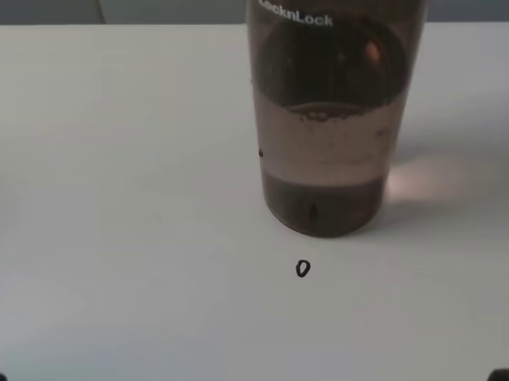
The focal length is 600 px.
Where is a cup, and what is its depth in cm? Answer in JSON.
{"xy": [334, 59], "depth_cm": 23.5}
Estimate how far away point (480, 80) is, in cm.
39.1
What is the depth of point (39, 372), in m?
0.293
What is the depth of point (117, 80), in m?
0.421
